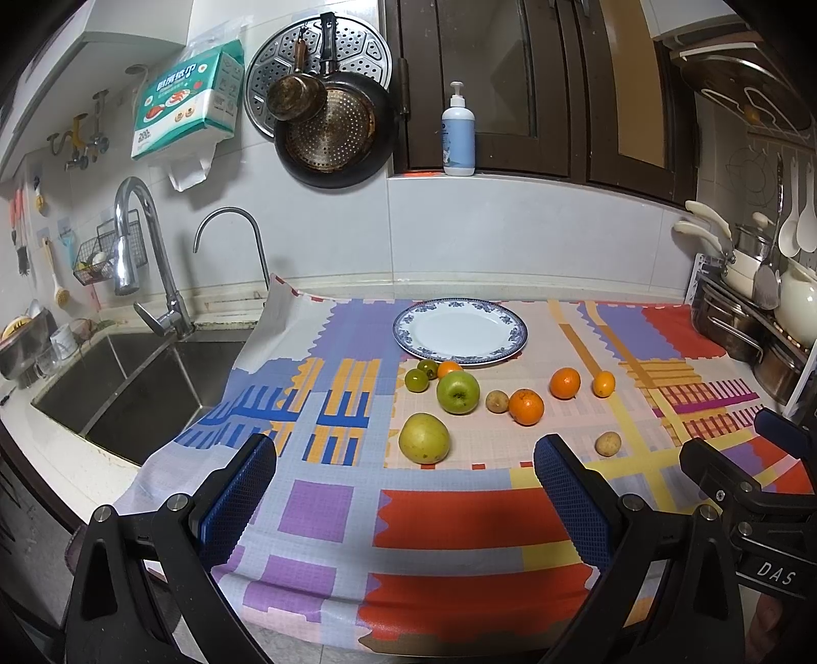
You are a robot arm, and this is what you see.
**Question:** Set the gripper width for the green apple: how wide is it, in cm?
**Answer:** 4.9

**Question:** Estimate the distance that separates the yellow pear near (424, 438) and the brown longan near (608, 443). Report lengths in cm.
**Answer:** 19.7

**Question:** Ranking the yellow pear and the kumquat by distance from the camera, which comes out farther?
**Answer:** kumquat

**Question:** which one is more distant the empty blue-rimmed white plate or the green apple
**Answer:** empty blue-rimmed white plate

